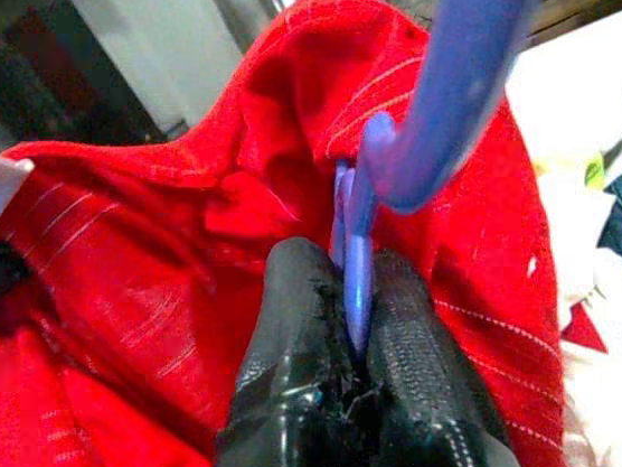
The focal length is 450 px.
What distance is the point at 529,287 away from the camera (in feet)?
0.333

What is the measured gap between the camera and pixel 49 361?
0.148m

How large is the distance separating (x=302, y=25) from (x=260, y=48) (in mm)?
13

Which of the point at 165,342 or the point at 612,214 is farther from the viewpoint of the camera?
the point at 612,214

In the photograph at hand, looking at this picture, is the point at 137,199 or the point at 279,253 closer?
the point at 279,253

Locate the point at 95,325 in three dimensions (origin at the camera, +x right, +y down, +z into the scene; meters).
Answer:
(-0.070, 0.030, 0.147)

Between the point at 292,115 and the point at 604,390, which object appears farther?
the point at 604,390

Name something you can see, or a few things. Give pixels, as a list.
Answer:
- blue-purple plastic hanger [441, 97]

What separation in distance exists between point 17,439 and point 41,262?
0.053 meters

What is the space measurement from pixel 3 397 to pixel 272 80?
0.419ft

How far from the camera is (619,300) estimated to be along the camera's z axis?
255 millimetres

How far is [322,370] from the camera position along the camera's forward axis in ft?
0.191

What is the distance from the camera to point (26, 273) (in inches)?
5.85

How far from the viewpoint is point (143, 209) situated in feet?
0.487

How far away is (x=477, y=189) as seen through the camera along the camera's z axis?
10.3 cm

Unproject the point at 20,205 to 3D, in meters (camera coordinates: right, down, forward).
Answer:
(-0.092, -0.009, 0.143)

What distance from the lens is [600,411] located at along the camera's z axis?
0.179 m
